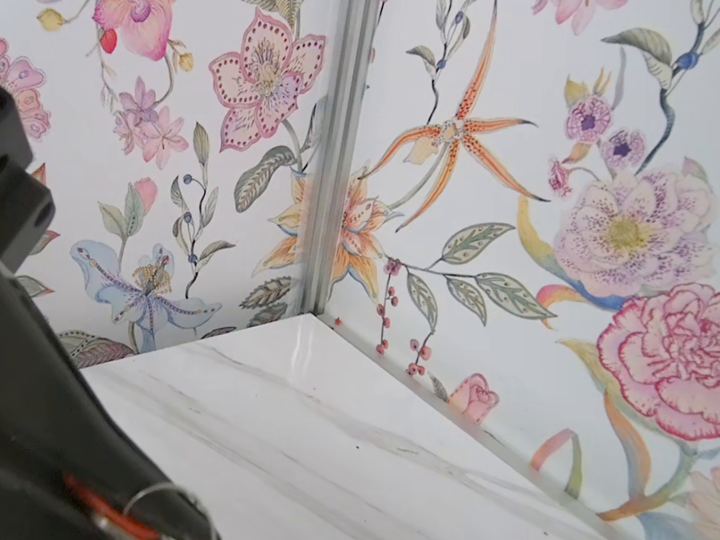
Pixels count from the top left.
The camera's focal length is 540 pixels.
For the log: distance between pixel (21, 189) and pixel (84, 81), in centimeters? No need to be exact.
49 cm
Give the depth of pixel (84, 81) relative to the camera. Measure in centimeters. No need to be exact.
53 cm
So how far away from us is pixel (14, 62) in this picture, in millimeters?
473 mm
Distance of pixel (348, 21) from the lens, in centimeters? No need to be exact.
73 cm
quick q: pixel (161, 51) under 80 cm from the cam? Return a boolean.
True
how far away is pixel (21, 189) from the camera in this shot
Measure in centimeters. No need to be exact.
12 cm
